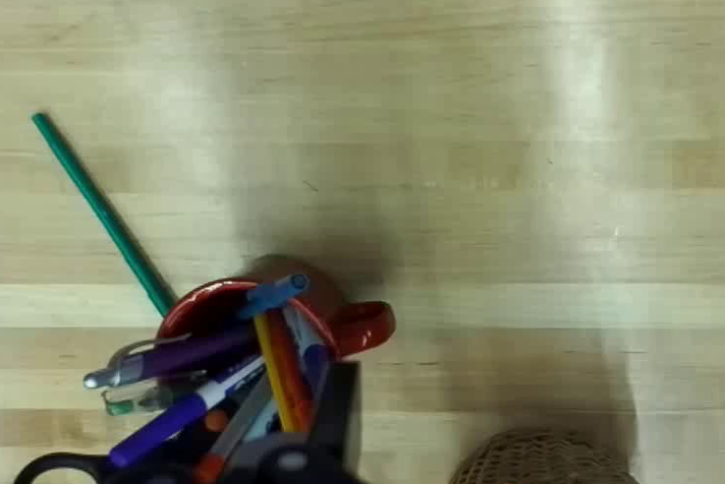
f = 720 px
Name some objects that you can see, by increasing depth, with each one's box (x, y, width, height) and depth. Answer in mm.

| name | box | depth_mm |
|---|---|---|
| blue pen | [237, 273, 72, 47] | 329 |
| purple pen | [84, 324, 170, 65] | 330 |
| blue pen | [108, 356, 156, 111] | 333 |
| blue pen | [285, 307, 46, 89] | 335 |
| yellow pencil | [252, 313, 49, 120] | 341 |
| red mug | [157, 256, 239, 103] | 348 |
| green pencil | [31, 113, 144, 203] | 418 |

